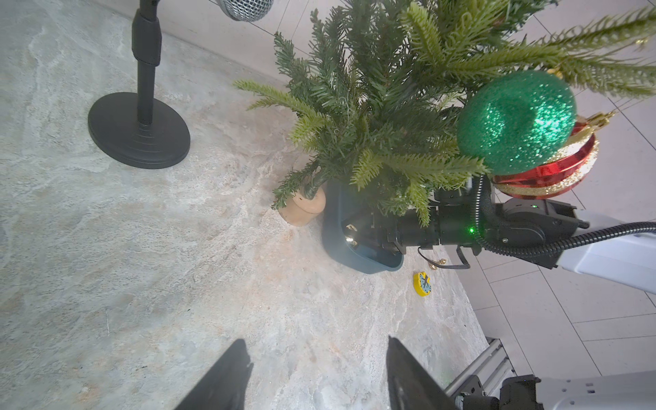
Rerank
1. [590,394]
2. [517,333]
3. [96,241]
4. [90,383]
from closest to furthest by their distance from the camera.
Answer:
[90,383]
[96,241]
[590,394]
[517,333]

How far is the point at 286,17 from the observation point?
489 mm

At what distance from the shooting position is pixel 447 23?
0.593ft

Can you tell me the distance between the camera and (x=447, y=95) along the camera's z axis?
0.675 feet

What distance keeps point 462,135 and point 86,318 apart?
35.1 centimetres

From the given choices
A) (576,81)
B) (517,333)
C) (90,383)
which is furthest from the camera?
(517,333)

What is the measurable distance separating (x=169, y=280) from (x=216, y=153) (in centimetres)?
19.8

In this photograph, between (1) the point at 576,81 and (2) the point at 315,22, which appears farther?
(2) the point at 315,22

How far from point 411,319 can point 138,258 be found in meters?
0.48

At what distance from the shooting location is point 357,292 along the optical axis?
42.3 centimetres

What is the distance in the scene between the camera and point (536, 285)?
586 mm

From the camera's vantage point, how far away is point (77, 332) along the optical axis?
20.9cm

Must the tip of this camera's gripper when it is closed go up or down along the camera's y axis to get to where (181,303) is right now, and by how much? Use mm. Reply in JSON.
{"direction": "down", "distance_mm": 46}

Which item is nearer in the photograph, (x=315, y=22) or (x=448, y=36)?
(x=448, y=36)

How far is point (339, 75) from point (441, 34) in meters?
0.09

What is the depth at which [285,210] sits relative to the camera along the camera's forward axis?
38.7 centimetres

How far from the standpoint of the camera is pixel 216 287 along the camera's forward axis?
0.958 feet

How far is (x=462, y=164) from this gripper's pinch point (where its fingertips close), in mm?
142

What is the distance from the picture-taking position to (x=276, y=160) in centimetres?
44.5

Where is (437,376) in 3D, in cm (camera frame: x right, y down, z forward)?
(23.1, 29.9, 45.0)

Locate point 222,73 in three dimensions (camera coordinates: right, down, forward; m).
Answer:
(-0.197, -0.266, 0.466)

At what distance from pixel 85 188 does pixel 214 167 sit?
0.488ft

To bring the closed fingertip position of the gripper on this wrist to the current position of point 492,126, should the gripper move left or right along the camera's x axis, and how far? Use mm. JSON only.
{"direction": "right", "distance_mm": 102}

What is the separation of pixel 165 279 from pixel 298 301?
0.578ft

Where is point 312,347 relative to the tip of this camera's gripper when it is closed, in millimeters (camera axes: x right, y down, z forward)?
(-10, 130, 235)

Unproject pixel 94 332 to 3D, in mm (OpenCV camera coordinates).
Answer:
(-212, 105, 215)
